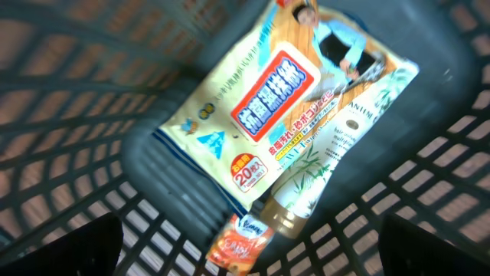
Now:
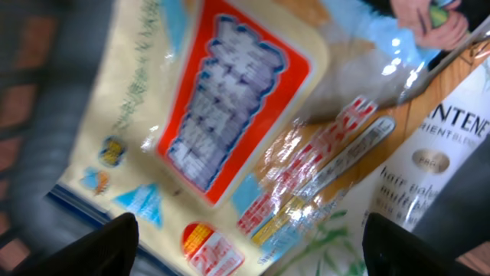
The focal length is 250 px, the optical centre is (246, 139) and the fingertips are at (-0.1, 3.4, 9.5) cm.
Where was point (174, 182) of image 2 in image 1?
[237, 129]
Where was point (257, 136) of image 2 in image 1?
[287, 106]
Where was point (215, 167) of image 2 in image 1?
[263, 121]
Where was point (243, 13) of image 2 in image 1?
[293, 58]
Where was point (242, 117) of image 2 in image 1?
[282, 98]
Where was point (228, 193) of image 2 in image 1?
[268, 133]
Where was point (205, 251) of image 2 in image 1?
[244, 170]
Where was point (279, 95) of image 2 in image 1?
[300, 90]
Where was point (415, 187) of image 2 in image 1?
[346, 134]
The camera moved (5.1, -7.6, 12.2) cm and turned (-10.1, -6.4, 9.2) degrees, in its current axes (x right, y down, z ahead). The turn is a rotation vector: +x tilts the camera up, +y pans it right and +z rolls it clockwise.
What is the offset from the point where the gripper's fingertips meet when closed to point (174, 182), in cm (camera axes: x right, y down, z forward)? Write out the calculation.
Same point in image 1: (237, 129)
Lens distortion: small
Without the rotation = (237, 129) rotated by (10.1, 6.4, -9.2) degrees = (260, 84)
Parallax in y = 84 - 182 = -98 px
Pixels from centre = 84 - 139 = -55 px
Depth = (focal length * move down - pixels from centre * move ahead) / parallax = (250 * (-7.6) - (-55) * 12.2) / (-98) = (-1900 - (-671)) / (-98) = -1229 / (-98) = 12.5 cm
Right of the camera = (x - centre x) * depth / focal length = (174 - 246) * 12.5 / 250 = -3.6 cm
Down from the camera = (y - centre y) * depth / focal length = (182 - 139) * 12.5 / 250 = 2.1 cm
Offset = (right, down, depth) - fingertips = (-3.6, 2.1, 12.5) - (-0.1, 3.4, 9.5) = (-3.5, -1.3, 3.0) cm
If I closed now, would that point be between the fingertips? no
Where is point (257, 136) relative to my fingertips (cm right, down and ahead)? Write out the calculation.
Same point in image 1: (287, 106)
Lens distortion: small
Without the rotation = (287, 106) rotated by (10.1, 6.4, -9.2) degrees = (309, 49)
Parallax in y = 49 - 136 = -87 px
Pixels from centre = 49 - 139 = -90 px
Depth = (focal length * move down - pixels from centre * move ahead) / parallax = (250 * (-7.6) - (-90) * 12.2) / (-87) = (-1900 - (-1098)) / (-87) = -802 / (-87) = 9.2 cm
Right of the camera = (x - centre x) * depth / focal length = (257 - 246) * 9.2 / 250 = 0.4 cm
Down from the camera = (y - centre y) * depth / focal length = (136 - 139) * 9.2 / 250 = -0.1 cm
Offset = (right, down, depth) - fingertips = (0.4, -0.1, 9.2) - (-0.1, 3.4, 9.5) = (0.5, -3.5, -0.3) cm
If I closed now, would that point be between the fingertips? no
